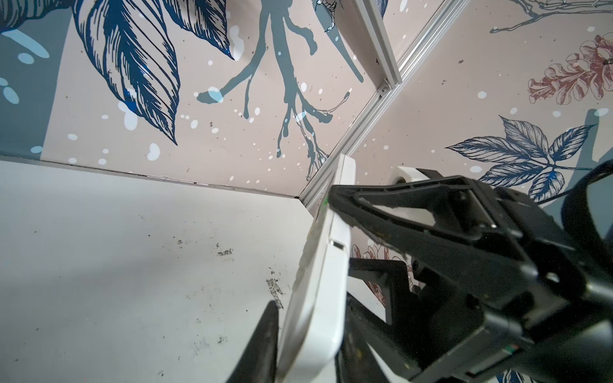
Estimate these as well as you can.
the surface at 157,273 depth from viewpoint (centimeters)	23.5
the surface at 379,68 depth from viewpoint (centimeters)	56.4
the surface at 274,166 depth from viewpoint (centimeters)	56.0
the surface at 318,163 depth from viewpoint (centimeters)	67.2
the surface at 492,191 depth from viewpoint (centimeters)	11.3
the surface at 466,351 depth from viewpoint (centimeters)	9.6
